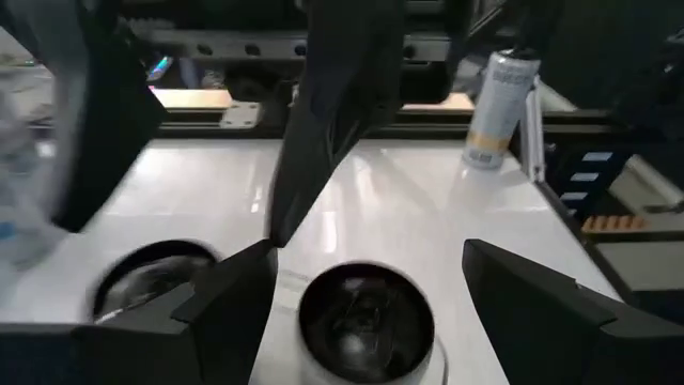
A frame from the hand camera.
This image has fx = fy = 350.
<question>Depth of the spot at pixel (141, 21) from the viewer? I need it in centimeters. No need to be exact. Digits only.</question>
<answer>14</answer>
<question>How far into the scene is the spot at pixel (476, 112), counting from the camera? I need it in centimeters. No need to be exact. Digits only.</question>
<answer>47</answer>
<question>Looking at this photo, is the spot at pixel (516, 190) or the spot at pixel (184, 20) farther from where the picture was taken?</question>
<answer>spot at pixel (516, 190)</answer>
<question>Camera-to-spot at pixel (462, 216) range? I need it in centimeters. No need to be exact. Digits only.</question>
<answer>43</answer>
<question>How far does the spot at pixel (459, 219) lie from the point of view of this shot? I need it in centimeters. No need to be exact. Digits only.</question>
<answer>42</answer>
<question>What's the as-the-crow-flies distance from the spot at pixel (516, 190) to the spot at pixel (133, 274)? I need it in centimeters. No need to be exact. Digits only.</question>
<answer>45</answer>
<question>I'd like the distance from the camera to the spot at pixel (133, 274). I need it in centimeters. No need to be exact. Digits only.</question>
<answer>15</answer>
